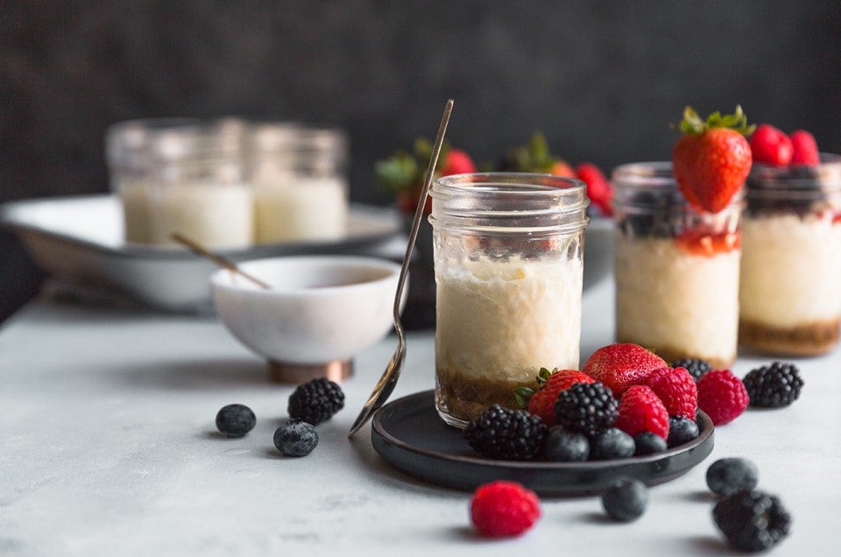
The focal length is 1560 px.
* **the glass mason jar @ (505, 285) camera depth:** 698 mm
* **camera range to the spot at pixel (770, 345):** 873 mm
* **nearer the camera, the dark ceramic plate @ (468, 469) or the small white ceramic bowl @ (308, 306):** the dark ceramic plate
